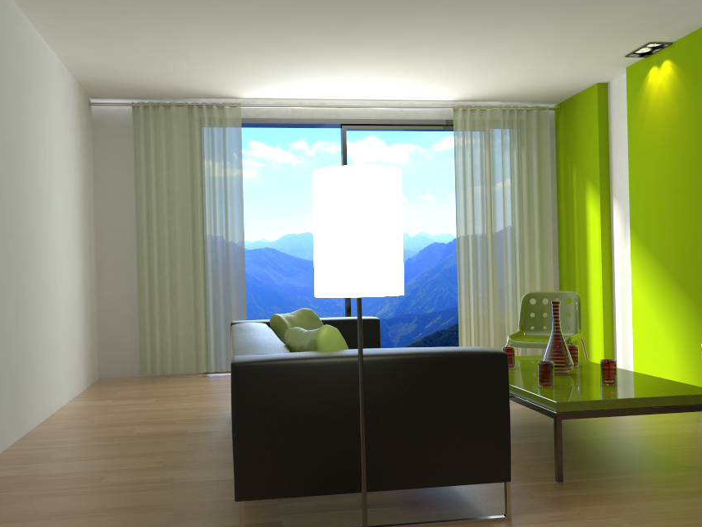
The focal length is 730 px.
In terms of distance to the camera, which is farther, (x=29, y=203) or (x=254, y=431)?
(x=29, y=203)

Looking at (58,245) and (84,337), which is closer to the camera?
(58,245)

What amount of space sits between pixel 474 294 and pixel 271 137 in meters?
7.10

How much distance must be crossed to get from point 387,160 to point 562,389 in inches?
411

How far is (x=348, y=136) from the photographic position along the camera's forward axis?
1359cm

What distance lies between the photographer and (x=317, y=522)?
2.68 m

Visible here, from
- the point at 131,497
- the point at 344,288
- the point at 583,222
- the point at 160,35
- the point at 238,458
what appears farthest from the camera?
the point at 583,222

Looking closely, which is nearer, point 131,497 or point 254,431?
point 254,431

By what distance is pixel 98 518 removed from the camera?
2784 mm

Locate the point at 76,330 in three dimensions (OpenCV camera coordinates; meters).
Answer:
(-2.25, 0.55, 5.92)

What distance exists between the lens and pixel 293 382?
2.52 m

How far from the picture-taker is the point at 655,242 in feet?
19.4

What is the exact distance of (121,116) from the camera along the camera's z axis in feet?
22.8

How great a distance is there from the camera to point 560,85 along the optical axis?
6848 millimetres

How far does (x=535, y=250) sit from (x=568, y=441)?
151 inches

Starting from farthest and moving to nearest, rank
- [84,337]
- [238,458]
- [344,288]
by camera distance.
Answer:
[84,337]
[238,458]
[344,288]

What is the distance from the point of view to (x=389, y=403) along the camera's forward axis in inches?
101

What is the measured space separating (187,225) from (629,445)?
14.8ft

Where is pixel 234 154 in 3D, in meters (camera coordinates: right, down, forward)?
(-1.11, -1.04, 6.99)

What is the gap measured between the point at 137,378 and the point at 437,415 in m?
4.82

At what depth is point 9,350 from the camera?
4.12 m

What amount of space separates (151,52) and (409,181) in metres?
8.44

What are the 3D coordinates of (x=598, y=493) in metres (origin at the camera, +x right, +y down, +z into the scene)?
(1.01, 0.94, 2.95)
